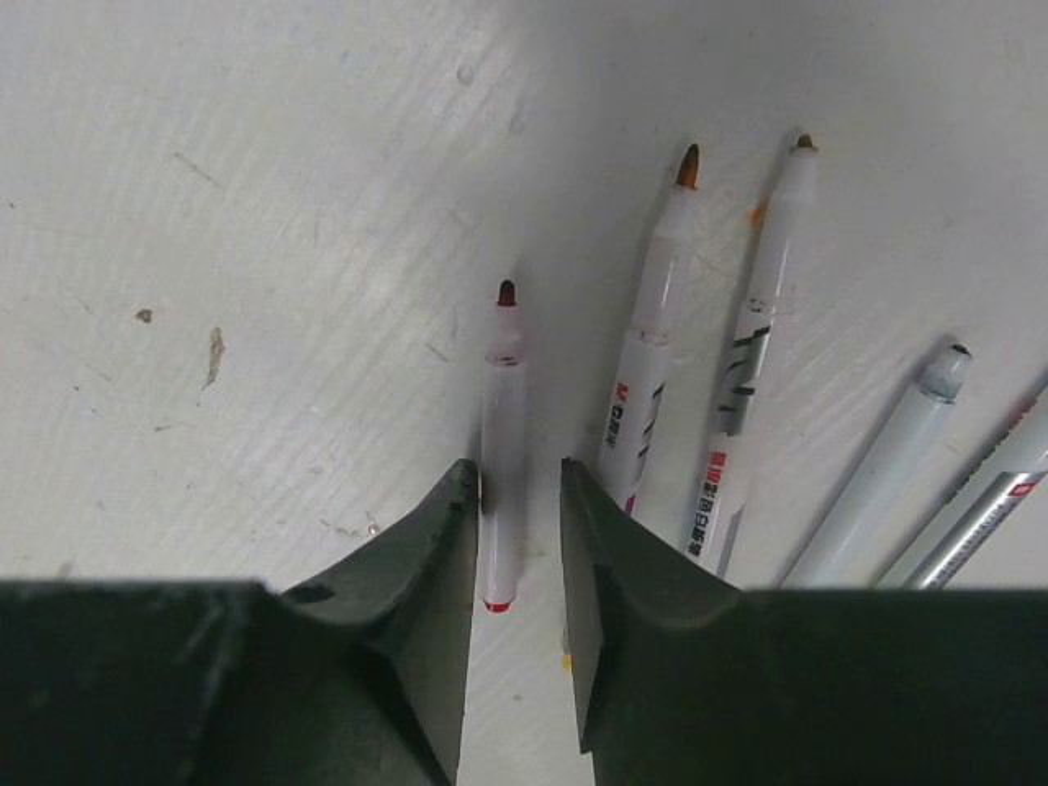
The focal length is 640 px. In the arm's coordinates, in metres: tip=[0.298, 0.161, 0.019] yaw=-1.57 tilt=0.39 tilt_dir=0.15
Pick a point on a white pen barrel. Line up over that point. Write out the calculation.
White pen barrel: pixel (503, 490)
Where the gripper would land: (520, 473)
Offset right in the image ~ -0.004 m
Offset up in the image ~ -0.003 m
Image right, in the arm's axes = (cos(yaw), sin(yaw)) = (cos(-1.57), sin(-1.57)) = (0.001, -1.000)
Image up, in the arm's axes = (-sin(yaw), cos(yaw)) = (1.000, 0.001)
Move = offset right * image right + offset up * image up = -0.004 * (0.001, -1.000) + (-0.003) * (1.000, 0.001) = (-0.003, 0.004) m
New position = tip + move = (0.298, 0.161) + (-0.003, 0.004) = (0.295, 0.165) m
Distance to move = sqrt((-0.003)**2 + 0.004**2) = 0.005 m
Lined up before moving (within 0.02 m)? 0.005 < 0.02, so yes
